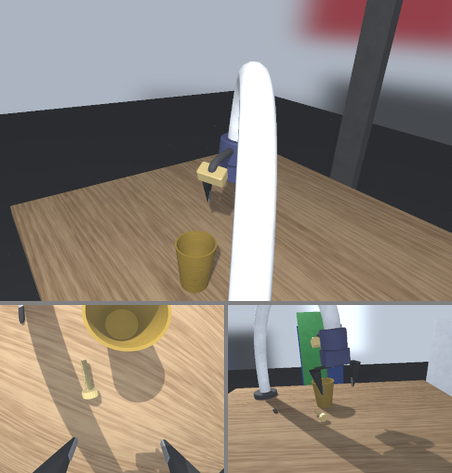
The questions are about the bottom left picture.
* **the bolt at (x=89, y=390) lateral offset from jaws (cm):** left 4
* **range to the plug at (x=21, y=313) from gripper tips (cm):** 24
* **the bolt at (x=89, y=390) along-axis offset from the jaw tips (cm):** 8
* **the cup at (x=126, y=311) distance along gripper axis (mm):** 93
